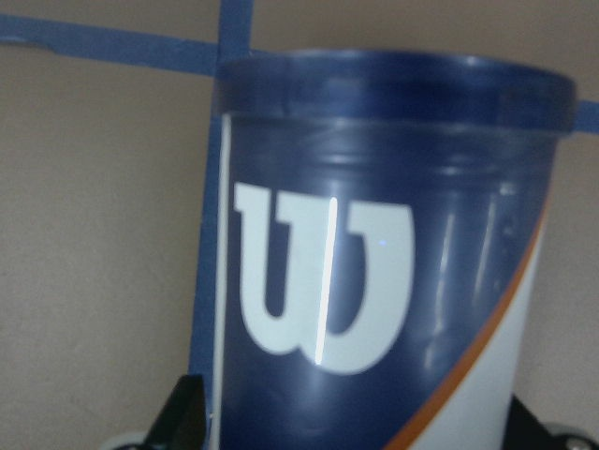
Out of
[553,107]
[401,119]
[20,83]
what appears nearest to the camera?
[401,119]

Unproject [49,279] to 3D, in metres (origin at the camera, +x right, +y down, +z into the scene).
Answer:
(-0.088, 0.019, 0.151)

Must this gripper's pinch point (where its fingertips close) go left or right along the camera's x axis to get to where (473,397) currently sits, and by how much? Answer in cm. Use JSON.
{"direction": "right", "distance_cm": 2.5}

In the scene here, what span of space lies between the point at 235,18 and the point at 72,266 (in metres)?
0.099

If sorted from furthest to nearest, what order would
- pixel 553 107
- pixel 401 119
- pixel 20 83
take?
pixel 20 83
pixel 553 107
pixel 401 119

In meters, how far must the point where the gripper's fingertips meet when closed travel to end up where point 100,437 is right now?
0.090

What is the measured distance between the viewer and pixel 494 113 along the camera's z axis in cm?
7.8

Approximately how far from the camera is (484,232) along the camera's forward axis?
0.261ft

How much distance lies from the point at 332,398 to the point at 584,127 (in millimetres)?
126

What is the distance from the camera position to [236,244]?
0.283 feet

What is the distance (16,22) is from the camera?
0.444 ft

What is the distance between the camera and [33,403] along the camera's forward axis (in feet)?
0.525

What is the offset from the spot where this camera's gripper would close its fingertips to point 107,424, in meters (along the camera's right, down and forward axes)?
(-0.084, 0.016, 0.001)

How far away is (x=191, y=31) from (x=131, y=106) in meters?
0.031

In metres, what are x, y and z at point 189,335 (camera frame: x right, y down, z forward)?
(-0.040, 0.039, 0.155)

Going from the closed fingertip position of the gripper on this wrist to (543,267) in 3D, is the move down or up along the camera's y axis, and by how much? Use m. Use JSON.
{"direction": "up", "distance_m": 0.043}

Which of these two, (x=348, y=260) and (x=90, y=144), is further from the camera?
(x=90, y=144)

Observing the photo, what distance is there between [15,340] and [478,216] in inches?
6.33

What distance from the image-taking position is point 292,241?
7.7 cm

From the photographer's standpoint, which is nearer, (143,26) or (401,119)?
(401,119)

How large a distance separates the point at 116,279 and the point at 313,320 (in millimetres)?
100

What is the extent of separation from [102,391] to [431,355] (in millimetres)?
131

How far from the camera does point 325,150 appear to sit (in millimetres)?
73

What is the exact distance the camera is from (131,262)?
150 millimetres

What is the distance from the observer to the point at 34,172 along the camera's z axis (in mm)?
144

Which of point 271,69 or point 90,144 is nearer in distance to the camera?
point 271,69

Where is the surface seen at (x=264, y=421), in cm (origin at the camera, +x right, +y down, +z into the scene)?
(-0.7, 3.8, 8.5)
